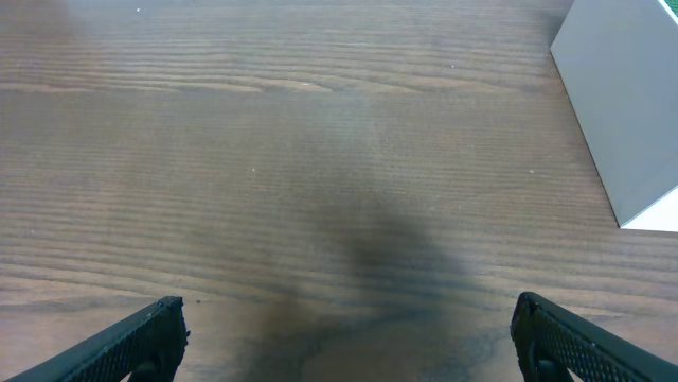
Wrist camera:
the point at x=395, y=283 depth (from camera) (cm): 20
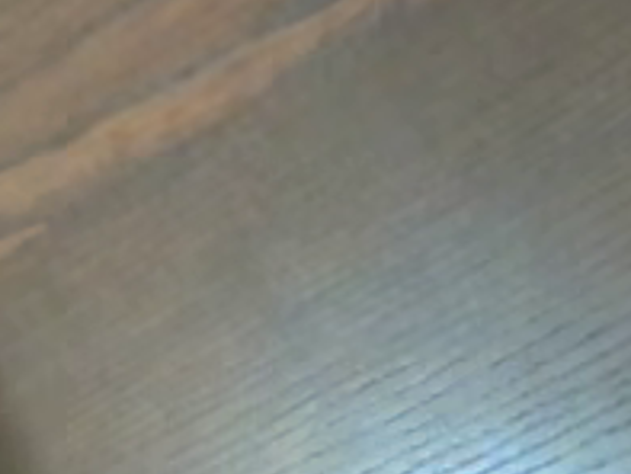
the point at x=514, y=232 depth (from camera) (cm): 31
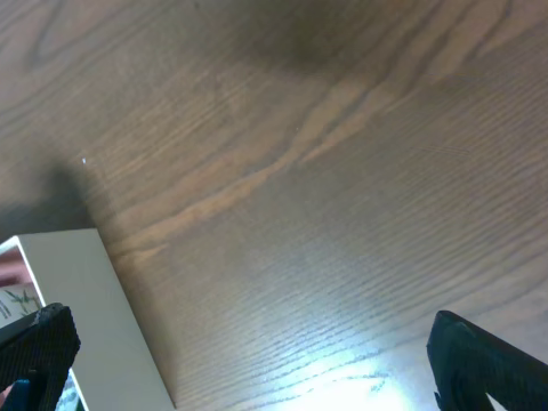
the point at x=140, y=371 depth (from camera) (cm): 31
